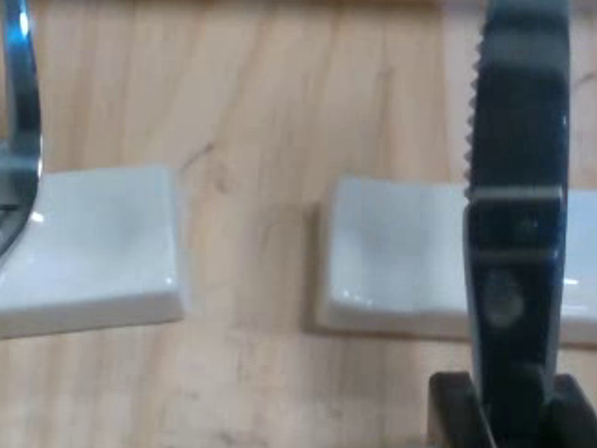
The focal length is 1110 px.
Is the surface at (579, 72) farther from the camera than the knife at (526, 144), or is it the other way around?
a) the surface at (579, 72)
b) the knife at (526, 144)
a)
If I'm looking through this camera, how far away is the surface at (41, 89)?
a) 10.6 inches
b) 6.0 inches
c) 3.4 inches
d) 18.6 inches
a)
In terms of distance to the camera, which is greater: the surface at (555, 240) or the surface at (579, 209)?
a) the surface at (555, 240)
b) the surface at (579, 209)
b)
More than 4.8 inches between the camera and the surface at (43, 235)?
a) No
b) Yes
b)
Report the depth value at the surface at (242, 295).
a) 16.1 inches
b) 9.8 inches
b)
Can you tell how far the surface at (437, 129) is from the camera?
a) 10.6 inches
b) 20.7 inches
a)
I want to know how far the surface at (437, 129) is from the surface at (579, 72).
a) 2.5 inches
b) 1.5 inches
b)
